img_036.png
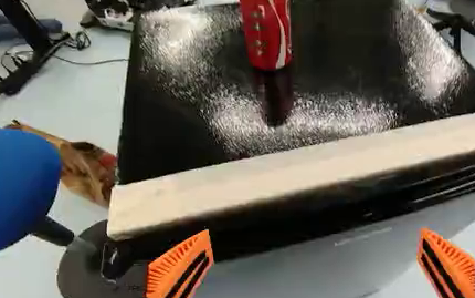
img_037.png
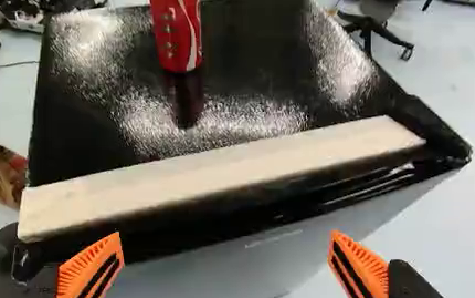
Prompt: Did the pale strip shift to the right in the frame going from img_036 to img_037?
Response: no

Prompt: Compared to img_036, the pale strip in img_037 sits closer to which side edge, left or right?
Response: left

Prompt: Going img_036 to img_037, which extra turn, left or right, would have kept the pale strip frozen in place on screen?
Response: left

